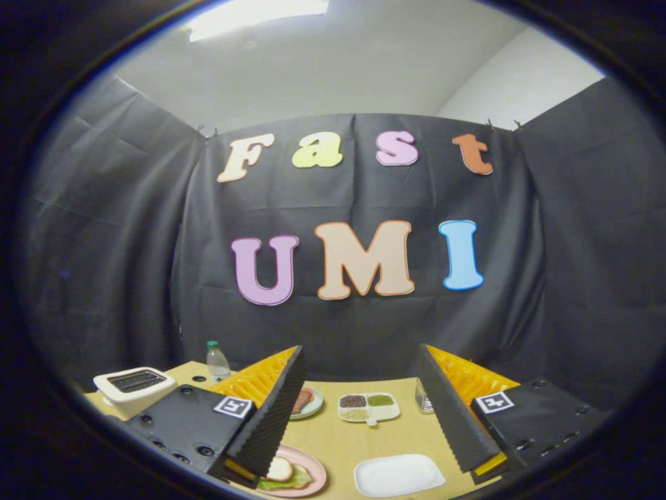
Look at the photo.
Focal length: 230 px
For this image, is the camera closer to the surface at (168,274) or not, when compared with the surface at (341,99)? yes
The surface at (193,176) and the surface at (363,248): which of them is farther from the lens? surface at (193,176)
Please compare the surface at (334,338) and the surface at (398,121) and say which is nearer to the camera. surface at (334,338)
How far off is the surface at (168,274) from the surface at (398,121), in mm? Roughly is fine. Number only. 1433
What's the depth of the surface at (233,180) in this frame, in mm? Roughly is fine. Number only. 1020
I want to know how far the surface at (363,248) is from the surface at (233,180). (in mm) Roughly is fine. Number only. 751
